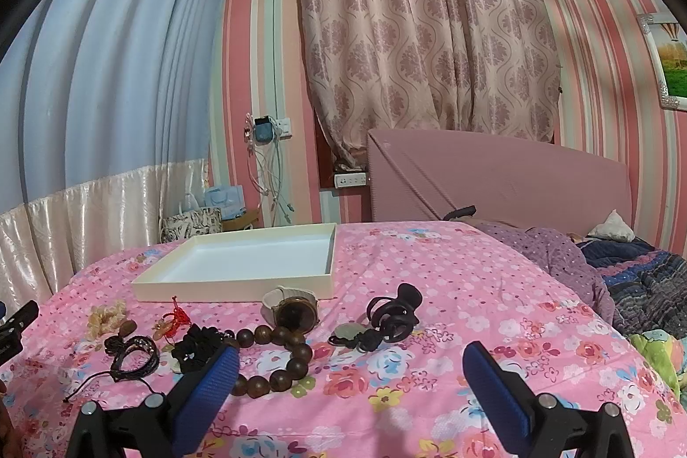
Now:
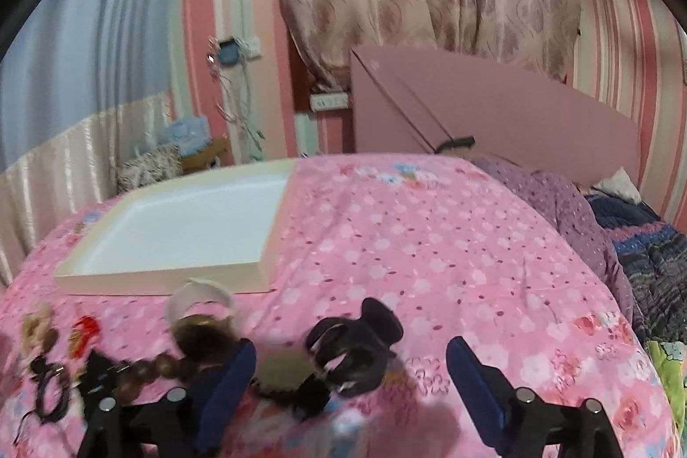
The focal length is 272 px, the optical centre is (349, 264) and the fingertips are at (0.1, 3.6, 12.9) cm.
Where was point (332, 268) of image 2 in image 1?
[373, 286]
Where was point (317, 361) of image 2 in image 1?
[371, 321]
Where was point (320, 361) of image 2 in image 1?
[373, 321]
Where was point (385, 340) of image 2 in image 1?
[414, 307]
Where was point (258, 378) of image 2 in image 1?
[335, 335]
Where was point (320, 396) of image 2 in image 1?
[376, 337]
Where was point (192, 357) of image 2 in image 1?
[289, 328]
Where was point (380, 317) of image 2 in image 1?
[411, 294]
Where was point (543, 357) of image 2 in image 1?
[514, 321]
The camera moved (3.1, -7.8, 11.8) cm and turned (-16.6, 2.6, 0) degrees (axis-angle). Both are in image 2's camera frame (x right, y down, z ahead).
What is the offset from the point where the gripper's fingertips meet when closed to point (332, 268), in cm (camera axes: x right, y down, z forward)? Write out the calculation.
Same point in image 1: (373, 286)
Lens distortion: small
Corrected for the turn = (373, 286) rotated by (16.6, -2.6, 0) degrees = (361, 206)
Disparity in y = 206 - 268 = -62 px
Pixels from centre = 206 - 264 = -58 px
Depth = (focal length * move down - pixels from centre * move ahead) / disparity = (272 * (-7.8) - (-58) * 11.8) / (-62) = (-2121.6 - (-684.4)) / (-62) = -1437.2 / (-62) = 23.2 cm
Right of the camera = (x - centre x) * depth / focal length = (332 - 349) * 23.2 / 272 = -1.4 cm
Down from the camera = (y - centre y) * depth / focal length = (268 - 264) * 23.2 / 272 = 0.3 cm
From the fingertips = (right, down, depth) - fingertips = (-1.4, 0.3, 23.2) - (0.1, 3.6, 12.9) = (-1.5, -3.3, 10.3) cm
Would the fingertips close on that exact spot? no
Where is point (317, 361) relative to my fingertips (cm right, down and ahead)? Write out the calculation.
Same point in image 1: (371, 321)
Lens distortion: small
Corrected for the turn = (371, 321) rotated by (16.6, -2.6, 0) degrees = (358, 241)
Disparity in y = 241 - 361 = -120 px
Pixels from centre = 241 - 264 = -23 px
Depth = (focal length * move down - pixels from centre * move ahead) / disparity = (272 * (-7.8) - (-23) * 11.8) / (-120) = (-2121.6 - (-271.4)) / (-120) = -1850.2 / (-120) = 15.4 cm
Right of the camera ≈ -1.9 cm
Down from the camera ≈ 5.8 cm
From the fingertips = (right, down, depth) - fingertips = (-1.9, 5.8, 15.4) - (0.1, 3.6, 12.9) = (-2.0, 2.2, 2.5) cm
Would the fingertips close on that exact spot? no
